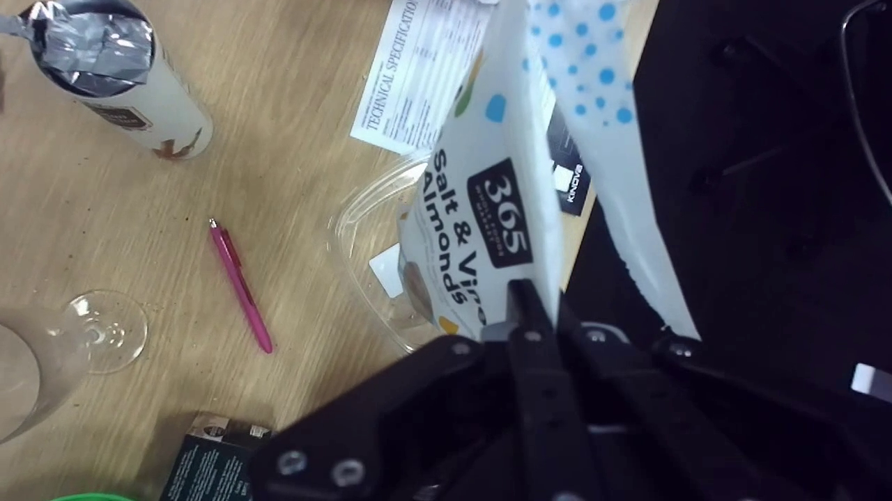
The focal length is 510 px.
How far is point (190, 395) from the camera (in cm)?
48.5
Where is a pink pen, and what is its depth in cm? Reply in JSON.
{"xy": [218, 232], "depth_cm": 48.3}
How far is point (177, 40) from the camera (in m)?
0.484
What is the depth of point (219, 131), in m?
0.492
